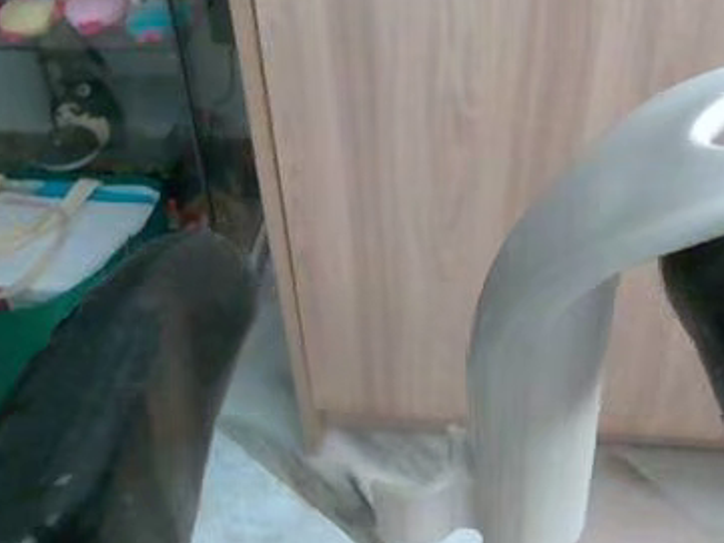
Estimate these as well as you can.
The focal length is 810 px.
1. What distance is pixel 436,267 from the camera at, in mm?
about 744 millimetres
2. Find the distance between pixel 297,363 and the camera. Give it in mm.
about 851 millimetres
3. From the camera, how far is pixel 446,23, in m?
about 0.588 metres
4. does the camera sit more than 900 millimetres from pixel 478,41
no
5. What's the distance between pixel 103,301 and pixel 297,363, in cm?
about 78.0 centimetres
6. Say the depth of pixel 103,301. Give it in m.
about 0.078 metres
